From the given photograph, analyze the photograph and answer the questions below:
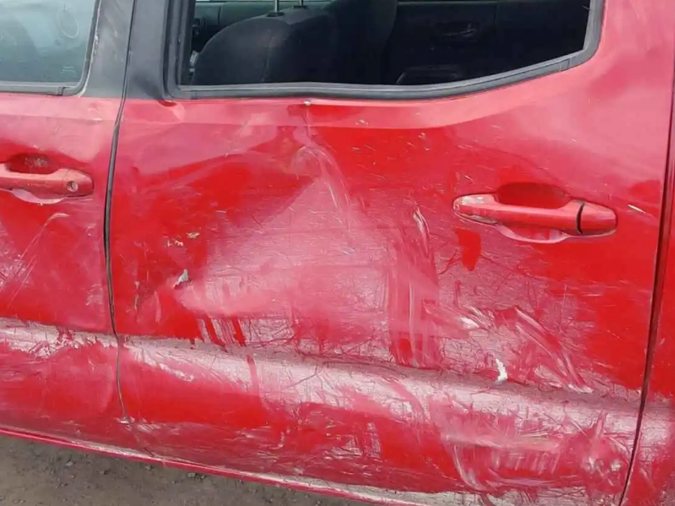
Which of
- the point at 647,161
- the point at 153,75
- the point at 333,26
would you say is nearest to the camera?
the point at 647,161

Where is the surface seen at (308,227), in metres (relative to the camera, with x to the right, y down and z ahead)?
(-0.06, -0.05, 1.67)

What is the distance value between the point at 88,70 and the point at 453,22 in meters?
2.01

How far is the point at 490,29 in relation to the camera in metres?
3.42

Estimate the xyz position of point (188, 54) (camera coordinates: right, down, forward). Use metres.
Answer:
(-0.32, -0.43, 1.82)

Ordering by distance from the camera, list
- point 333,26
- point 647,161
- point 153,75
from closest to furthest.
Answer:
point 647,161 < point 153,75 < point 333,26

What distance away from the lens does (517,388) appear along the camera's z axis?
1658mm

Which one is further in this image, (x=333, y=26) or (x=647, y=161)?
(x=333, y=26)

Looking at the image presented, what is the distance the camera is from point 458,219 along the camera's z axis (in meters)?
1.58

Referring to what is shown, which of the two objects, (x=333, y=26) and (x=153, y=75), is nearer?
(x=153, y=75)

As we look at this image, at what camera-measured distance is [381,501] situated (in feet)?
6.20

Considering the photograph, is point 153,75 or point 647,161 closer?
point 647,161

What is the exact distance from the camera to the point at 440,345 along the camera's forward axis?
1667 millimetres

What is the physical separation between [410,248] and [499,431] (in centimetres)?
40

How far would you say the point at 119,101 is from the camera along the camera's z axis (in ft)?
5.80

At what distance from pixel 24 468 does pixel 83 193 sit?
4.55ft

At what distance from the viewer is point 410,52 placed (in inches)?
133

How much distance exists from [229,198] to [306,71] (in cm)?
63

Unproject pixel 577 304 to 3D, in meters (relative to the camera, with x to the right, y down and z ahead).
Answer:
(0.43, 0.09, 1.55)

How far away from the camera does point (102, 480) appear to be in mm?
2730

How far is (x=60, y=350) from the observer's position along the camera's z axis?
6.36ft

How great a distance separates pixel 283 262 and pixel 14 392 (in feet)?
2.57

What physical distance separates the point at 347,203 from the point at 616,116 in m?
0.51
